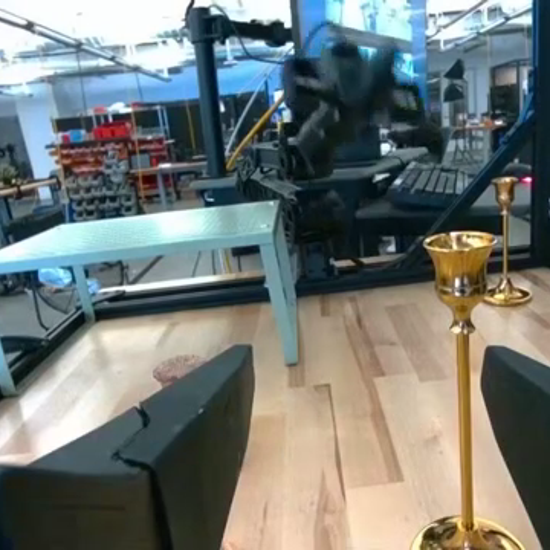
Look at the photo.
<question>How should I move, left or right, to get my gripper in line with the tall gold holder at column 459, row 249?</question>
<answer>Right</answer>
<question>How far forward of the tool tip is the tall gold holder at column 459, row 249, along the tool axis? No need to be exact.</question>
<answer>~10 centimetres</answer>
